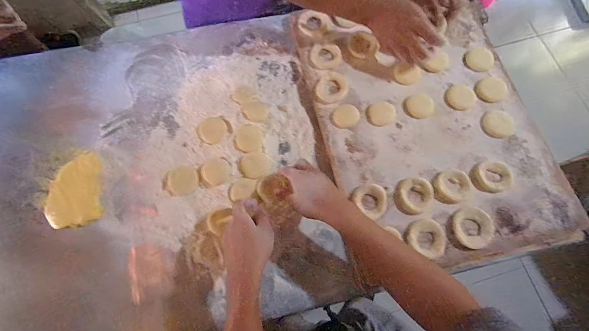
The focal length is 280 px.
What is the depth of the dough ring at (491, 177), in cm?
52.5
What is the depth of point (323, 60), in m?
0.609
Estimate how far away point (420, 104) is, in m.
0.562
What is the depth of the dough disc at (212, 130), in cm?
57.1
